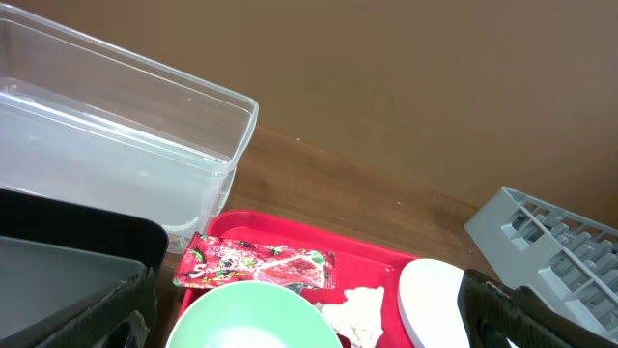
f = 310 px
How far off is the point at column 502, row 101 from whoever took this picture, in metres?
About 0.584 m

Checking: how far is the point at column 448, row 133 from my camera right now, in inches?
About 24.3 in

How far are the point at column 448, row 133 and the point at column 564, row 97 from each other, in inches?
About 8.5 in

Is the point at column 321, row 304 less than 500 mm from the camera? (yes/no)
Yes

